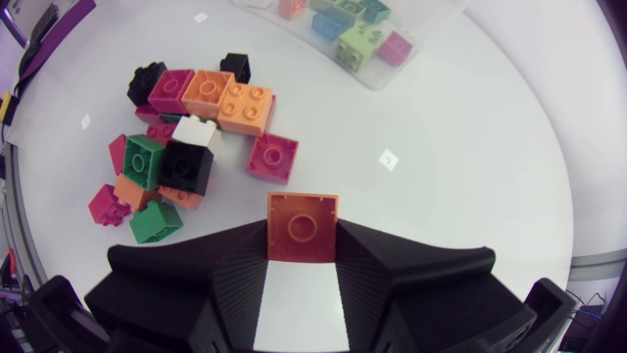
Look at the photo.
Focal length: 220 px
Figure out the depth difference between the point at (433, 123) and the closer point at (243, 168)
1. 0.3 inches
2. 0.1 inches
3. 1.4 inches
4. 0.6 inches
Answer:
3
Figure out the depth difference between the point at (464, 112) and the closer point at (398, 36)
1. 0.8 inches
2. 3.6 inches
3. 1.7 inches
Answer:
2
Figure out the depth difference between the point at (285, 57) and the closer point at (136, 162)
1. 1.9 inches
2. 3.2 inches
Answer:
2
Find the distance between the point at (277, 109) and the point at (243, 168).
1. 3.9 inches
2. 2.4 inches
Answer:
2
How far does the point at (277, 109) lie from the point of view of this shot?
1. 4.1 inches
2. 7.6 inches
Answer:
2
